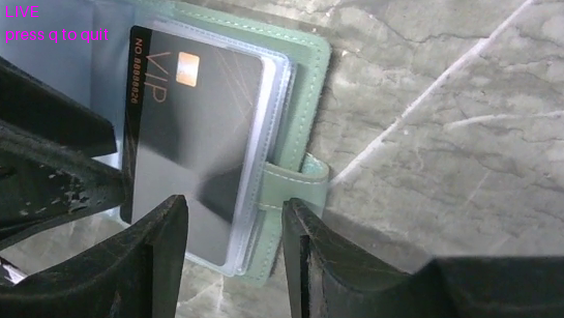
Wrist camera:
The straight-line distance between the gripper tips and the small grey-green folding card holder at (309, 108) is 4 cm.
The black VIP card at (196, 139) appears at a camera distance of 15 cm.
